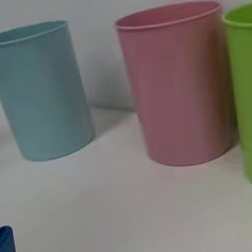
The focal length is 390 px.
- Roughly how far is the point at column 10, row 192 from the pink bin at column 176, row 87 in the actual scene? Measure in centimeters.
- I'd say 31.5 centimeters.
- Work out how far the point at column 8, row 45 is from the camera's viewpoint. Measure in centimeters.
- Looks like 59.9 centimeters.
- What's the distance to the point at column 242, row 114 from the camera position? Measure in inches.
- 18.2 inches, roughly.
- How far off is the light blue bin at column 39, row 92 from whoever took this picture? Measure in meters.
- I'd estimate 0.640 meters.
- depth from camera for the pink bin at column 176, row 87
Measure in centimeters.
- 51.5 centimeters or so.
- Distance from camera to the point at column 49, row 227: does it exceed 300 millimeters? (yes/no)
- Yes
